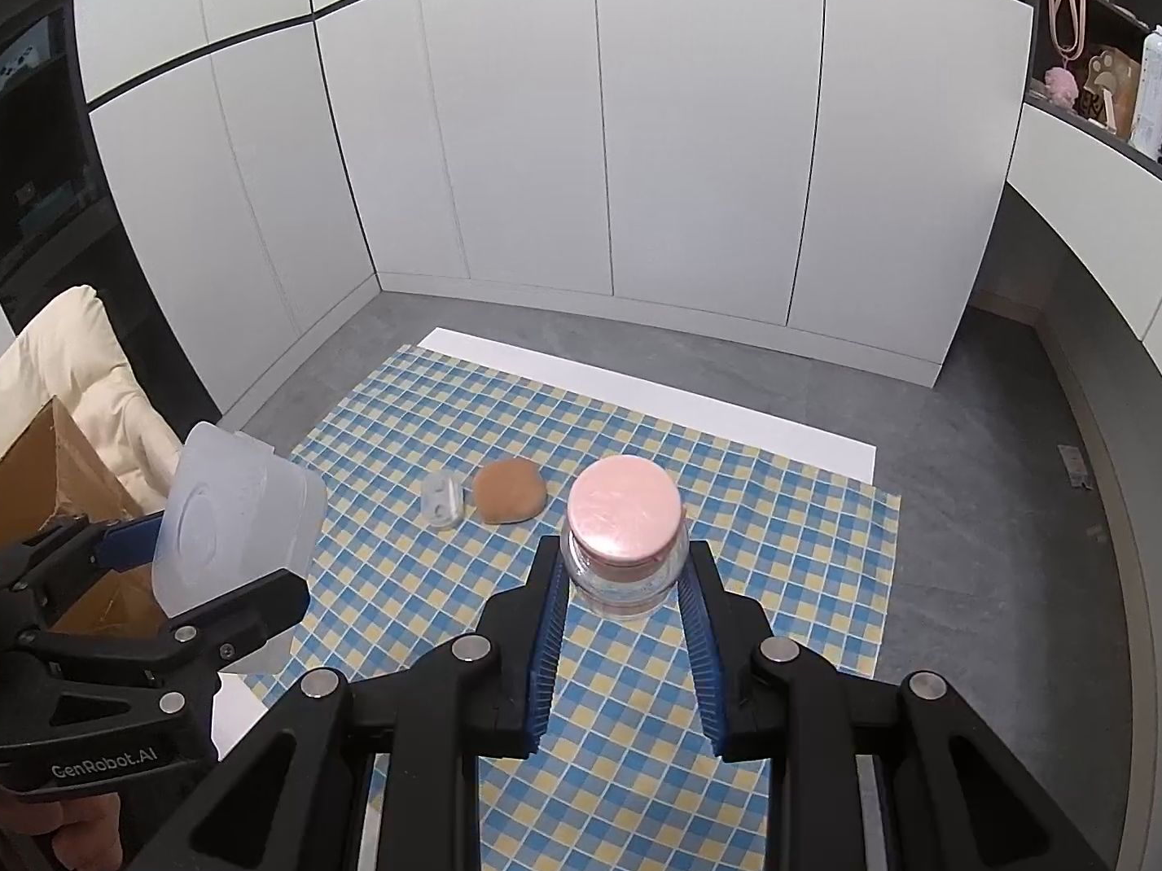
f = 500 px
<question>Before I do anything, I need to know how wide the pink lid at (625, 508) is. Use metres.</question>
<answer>0.021 m</answer>
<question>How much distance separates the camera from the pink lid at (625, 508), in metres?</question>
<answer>0.092 m</answer>
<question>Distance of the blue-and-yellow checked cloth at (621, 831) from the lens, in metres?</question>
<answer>0.240 m</answer>
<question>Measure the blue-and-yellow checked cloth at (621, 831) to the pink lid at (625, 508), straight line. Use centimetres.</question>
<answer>28.4 cm</answer>
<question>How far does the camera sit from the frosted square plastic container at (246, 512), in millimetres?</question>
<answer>123 mm</answer>
